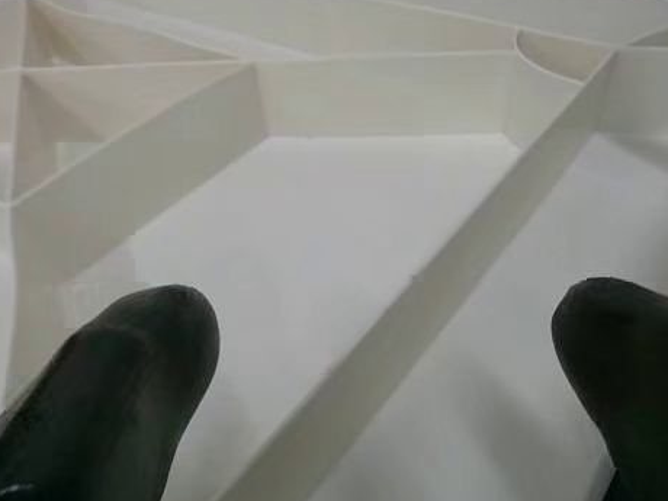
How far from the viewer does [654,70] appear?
0.626ft

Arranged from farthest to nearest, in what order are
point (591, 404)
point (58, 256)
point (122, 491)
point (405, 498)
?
point (58, 256) > point (405, 498) > point (591, 404) > point (122, 491)

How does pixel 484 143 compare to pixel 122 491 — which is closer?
pixel 122 491

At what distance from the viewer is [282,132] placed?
0.234 meters

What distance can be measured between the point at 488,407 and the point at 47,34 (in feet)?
0.869

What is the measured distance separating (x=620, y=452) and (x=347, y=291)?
97mm

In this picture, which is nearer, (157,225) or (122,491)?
(122,491)

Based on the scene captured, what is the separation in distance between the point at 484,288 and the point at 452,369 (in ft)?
0.098

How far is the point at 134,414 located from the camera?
0.069m

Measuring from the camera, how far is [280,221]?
0.664 ft

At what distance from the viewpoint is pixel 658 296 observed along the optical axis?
82 mm

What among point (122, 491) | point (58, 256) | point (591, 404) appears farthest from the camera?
point (58, 256)

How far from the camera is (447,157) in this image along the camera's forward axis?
0.707 feet

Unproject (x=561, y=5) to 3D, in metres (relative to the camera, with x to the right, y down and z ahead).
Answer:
(0.089, -0.096, 0.231)

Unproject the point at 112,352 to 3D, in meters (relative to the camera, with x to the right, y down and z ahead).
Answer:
(-0.026, 0.012, 0.071)

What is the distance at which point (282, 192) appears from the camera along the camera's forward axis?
214mm

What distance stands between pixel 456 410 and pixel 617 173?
0.359 feet

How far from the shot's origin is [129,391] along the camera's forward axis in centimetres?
6.9

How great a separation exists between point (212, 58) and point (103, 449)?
8.68 inches

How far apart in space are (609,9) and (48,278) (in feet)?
0.714

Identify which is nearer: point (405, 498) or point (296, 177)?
point (405, 498)

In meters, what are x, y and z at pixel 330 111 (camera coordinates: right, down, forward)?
(-0.001, -0.053, 0.226)

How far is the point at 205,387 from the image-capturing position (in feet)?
0.326
